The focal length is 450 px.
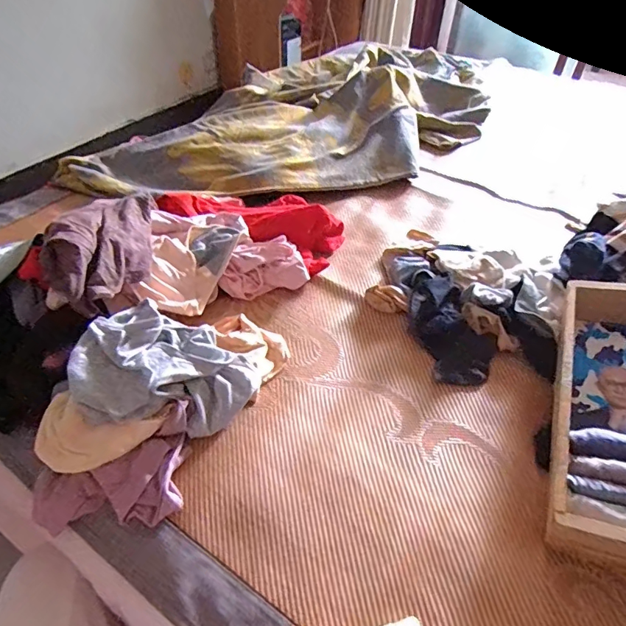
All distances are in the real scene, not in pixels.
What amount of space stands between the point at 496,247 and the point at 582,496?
48.2 cm

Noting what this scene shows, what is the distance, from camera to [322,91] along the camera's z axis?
48.14 inches

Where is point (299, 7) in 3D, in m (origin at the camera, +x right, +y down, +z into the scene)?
(-0.070, -1.577, 2.344)

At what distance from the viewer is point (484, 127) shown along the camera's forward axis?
1272 mm

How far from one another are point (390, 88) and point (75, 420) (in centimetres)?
103.9

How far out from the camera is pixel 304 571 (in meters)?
0.485

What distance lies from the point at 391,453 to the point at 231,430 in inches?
8.11

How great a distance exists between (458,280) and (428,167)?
421mm

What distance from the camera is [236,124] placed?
41.64 inches

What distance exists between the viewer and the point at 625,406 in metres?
0.604

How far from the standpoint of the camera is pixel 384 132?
3.520ft

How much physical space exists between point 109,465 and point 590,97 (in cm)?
171.3

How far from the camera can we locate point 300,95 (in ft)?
3.863

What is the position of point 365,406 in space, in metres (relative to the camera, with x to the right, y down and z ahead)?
(0.072, 0.128, 0.620)

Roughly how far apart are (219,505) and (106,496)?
0.126 metres

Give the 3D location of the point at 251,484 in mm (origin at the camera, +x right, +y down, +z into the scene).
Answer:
(-74, 207, 549)

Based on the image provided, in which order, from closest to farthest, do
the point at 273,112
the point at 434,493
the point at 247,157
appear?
the point at 434,493 → the point at 247,157 → the point at 273,112

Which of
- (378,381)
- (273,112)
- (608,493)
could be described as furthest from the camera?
(273,112)

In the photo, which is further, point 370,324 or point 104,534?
point 370,324

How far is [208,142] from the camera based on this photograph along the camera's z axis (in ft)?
3.368

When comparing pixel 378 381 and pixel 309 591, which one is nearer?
pixel 309 591

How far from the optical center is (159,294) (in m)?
0.669

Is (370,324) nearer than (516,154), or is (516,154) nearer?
(370,324)
